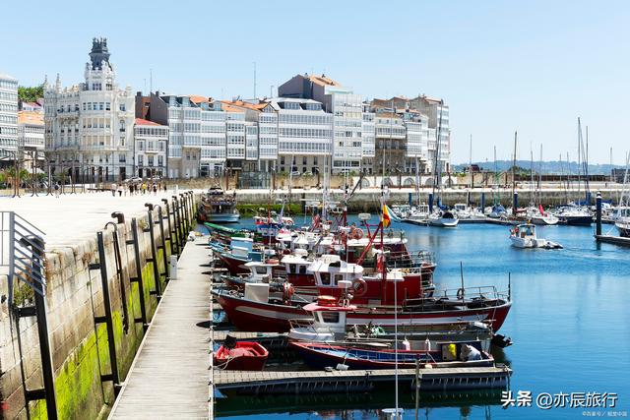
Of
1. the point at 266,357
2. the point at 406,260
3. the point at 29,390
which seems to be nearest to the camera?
the point at 29,390

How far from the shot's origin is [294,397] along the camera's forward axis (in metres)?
30.8

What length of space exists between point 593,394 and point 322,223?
1226 inches

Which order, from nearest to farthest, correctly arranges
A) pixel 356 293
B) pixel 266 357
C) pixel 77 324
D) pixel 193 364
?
pixel 77 324
pixel 193 364
pixel 266 357
pixel 356 293

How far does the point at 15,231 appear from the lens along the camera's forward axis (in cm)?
1755

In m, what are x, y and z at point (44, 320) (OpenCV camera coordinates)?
(-4.61, 1.88, 16.95)

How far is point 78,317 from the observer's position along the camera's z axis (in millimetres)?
22984

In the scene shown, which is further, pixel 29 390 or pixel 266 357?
pixel 266 357

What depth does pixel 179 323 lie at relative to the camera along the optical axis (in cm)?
3372

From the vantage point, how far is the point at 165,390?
2456 cm

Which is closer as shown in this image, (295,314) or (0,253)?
(0,253)

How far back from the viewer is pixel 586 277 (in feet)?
216

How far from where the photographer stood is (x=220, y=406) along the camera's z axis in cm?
3055

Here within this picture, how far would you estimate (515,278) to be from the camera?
6438cm

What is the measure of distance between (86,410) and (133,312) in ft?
42.0

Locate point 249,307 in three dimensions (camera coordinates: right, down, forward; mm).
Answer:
(-2556, 3806, 38781)

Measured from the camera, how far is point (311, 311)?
34906mm

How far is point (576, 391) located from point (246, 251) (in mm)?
26734

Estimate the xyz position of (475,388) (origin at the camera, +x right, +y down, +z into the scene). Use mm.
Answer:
(5206, 5764, 32125)

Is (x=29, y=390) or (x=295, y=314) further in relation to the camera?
(x=295, y=314)

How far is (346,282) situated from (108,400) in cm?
1359

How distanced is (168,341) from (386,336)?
26.6 feet

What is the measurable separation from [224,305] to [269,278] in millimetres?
4421
